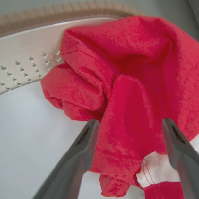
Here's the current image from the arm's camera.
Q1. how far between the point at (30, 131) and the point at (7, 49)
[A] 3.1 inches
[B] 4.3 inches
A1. [B]

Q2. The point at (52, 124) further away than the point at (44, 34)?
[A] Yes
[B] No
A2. [A]

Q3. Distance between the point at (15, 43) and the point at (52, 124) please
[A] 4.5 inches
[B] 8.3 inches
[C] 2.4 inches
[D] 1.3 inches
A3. [A]

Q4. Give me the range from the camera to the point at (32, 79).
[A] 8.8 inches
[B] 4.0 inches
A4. [A]

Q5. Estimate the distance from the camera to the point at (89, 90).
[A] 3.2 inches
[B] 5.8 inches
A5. [B]

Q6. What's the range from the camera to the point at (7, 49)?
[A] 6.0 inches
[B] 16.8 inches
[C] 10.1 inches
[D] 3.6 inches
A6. [A]

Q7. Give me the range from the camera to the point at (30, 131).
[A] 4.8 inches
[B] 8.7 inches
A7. [B]

